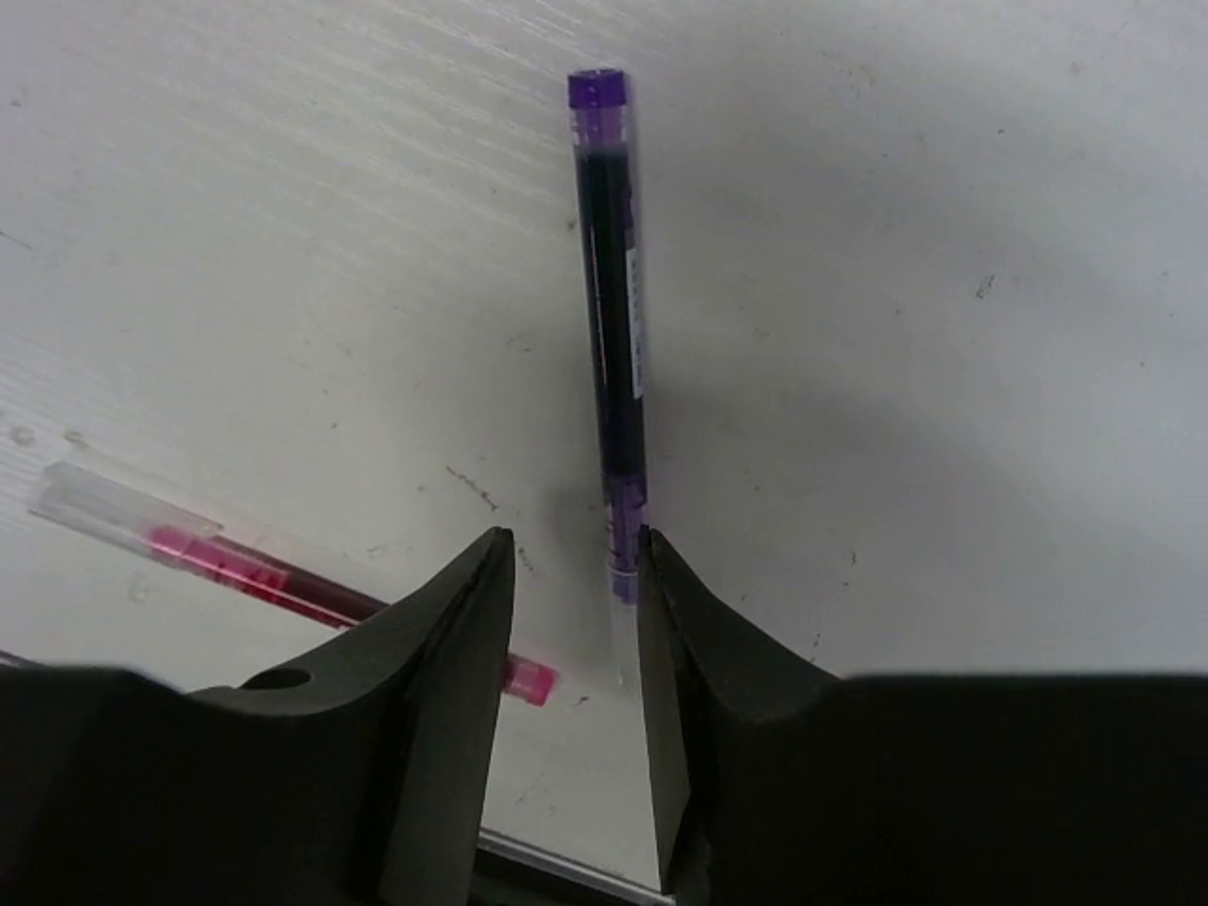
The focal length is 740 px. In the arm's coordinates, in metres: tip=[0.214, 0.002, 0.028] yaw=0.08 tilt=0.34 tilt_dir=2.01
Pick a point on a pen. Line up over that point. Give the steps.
Pen: pixel (593, 89)
Spot straight below the gripper: (589, 485)
Offset right in the image ≈ 0.001 m
Offset up in the image ≈ 0.081 m
Image right, in the arm's axes = (cos(yaw), sin(yaw)) = (cos(0.08), sin(0.08)) = (0.997, 0.080)
Image up, in the arm's axes = (-sin(yaw), cos(yaw)) = (-0.080, 0.997)
Move = offset right · image right + offset up · image up = 0.001 · (0.997, 0.080) + 0.081 · (-0.080, 0.997) = (-0.005, 0.081) m
Target = tip + move = (0.214, 0.002) + (-0.005, 0.081) = (0.209, 0.083) m
Distance to move = √((-0.005)² + 0.081²) = 0.081 m
Lined up already (within 0.02 m)? 0.081 ≥ 0.02, so no
